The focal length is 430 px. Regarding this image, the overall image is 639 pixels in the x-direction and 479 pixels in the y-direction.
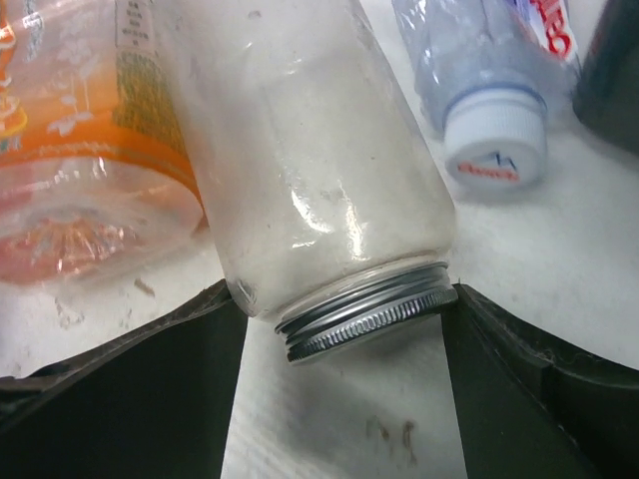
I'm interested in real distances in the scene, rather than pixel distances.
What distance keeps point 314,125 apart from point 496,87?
6.0cm

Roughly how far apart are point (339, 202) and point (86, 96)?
89 mm

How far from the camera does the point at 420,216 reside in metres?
0.113

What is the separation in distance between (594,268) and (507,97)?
0.068 meters

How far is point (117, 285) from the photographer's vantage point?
199 millimetres

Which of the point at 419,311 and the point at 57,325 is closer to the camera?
the point at 419,311

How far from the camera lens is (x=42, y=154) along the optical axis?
13.5cm

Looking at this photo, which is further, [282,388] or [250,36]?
[282,388]

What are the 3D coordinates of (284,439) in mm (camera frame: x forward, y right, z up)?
(161, -13, -74)

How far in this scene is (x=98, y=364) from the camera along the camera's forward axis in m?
0.079

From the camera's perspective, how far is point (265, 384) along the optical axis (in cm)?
16.8

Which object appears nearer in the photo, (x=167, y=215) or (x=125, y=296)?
(x=167, y=215)

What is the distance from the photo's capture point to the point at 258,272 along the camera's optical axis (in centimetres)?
11.4

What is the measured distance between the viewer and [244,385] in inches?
6.71

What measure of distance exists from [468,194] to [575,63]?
5.6 centimetres

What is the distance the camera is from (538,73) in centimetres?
13.2

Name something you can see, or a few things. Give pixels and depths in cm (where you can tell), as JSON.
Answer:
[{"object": "clear bottle", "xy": [313, 150]}, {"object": "white-capped crushed bottle", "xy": [492, 140], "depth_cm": 12.3}, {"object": "orange bottle", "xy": [43, 150], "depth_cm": 13.6}]

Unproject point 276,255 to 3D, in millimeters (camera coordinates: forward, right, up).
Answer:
(112, -11, -4)
